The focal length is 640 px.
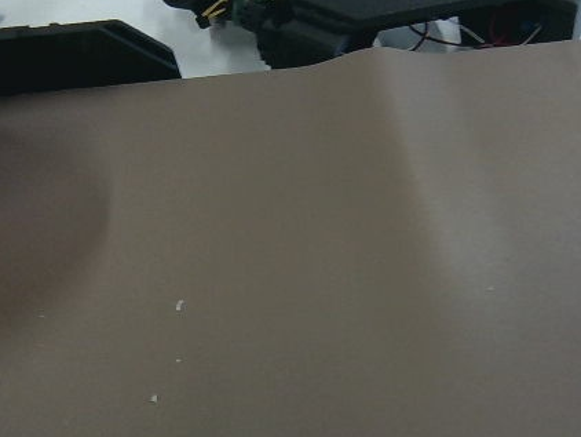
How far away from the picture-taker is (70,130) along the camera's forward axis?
1.624 feet

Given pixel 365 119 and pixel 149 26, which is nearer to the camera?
pixel 365 119

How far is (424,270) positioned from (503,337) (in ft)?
0.204

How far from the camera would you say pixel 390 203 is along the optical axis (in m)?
0.431

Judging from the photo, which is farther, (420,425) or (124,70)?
(124,70)

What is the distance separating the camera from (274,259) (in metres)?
0.413

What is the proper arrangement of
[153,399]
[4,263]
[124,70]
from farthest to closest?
[124,70], [4,263], [153,399]

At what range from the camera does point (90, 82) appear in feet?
1.740

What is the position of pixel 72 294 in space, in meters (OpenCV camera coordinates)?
(-0.138, 0.048, 0.411)

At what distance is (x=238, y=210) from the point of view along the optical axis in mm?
439

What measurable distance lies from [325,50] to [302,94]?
59 mm

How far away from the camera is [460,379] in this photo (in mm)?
355

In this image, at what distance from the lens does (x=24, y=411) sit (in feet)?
1.208

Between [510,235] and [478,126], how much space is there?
0.096 metres

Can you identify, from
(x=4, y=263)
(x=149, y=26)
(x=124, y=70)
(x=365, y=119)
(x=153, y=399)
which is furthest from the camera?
(x=149, y=26)

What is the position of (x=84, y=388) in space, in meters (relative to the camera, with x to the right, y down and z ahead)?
(-0.119, 0.098, 0.373)

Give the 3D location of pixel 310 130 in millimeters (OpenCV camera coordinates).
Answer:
(15, -65, 476)

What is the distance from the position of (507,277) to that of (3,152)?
370mm

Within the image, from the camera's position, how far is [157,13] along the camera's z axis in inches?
24.56

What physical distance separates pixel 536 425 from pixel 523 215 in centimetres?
14.0

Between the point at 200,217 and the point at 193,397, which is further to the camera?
the point at 200,217

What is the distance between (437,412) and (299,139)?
0.720ft

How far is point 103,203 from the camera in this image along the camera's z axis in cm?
45.1
